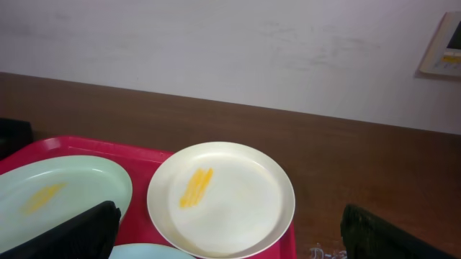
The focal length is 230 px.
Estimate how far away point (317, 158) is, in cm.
43.5
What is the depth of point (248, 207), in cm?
30.4
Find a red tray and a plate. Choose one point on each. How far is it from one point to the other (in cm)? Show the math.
Red tray: at (140, 160), depth ~ 37.9 cm
Plate: at (221, 193), depth ~ 31.9 cm
Gap across the image ~ 13.9 cm
Depth gap = 37.9 - 31.9 = 6.0 cm
Distance = sqrt(gap across the image**2 + depth gap**2) = sqrt(13.9**2 + 6.0**2) = 15.1 cm
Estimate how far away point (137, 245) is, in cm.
23.2
